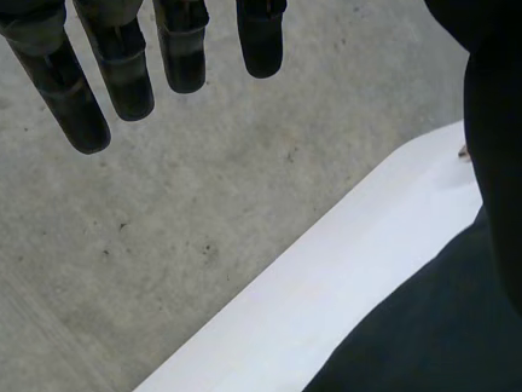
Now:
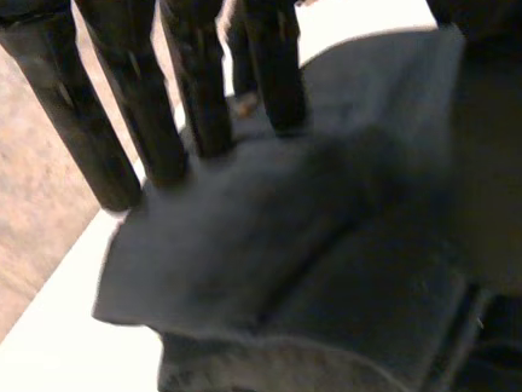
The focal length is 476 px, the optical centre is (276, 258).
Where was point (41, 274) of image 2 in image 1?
[129, 381]
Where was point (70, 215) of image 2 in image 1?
[174, 323]
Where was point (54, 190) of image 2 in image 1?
[167, 294]
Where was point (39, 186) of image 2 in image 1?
[153, 288]
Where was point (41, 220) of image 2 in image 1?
[145, 323]
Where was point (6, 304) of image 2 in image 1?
out of view
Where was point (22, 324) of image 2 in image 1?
out of view
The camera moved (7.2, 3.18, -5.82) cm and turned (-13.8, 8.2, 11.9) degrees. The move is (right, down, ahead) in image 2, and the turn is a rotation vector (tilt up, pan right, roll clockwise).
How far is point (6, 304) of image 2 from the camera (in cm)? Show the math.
In image 1: out of view, so can't triangulate
Depth by eye ≈ 60.3 cm
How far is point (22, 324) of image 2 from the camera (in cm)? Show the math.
In image 1: out of view, so can't triangulate
Depth by eye ≈ 56.8 cm
